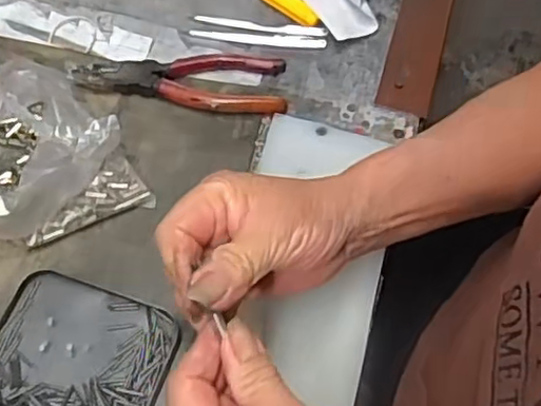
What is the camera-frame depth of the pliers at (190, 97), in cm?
48.2
